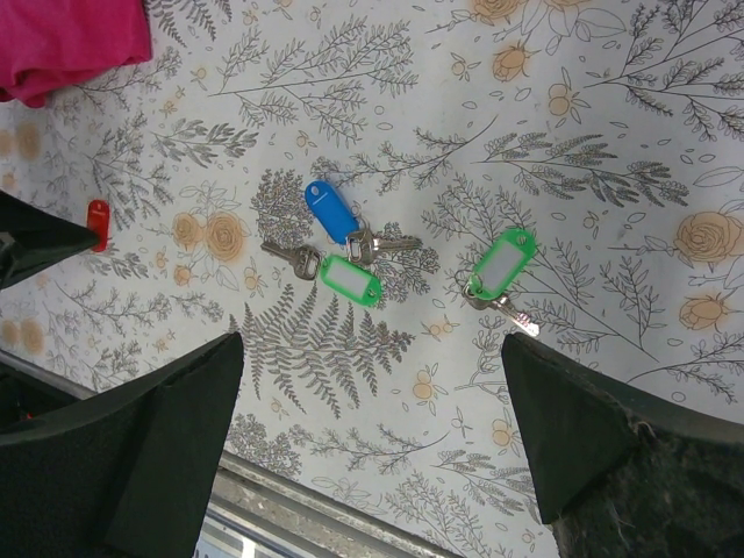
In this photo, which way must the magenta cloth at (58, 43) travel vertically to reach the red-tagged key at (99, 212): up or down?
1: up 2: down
2: down
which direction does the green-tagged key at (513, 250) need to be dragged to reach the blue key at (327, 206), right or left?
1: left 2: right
1: left
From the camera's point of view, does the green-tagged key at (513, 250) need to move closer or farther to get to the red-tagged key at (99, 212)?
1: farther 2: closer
1: farther
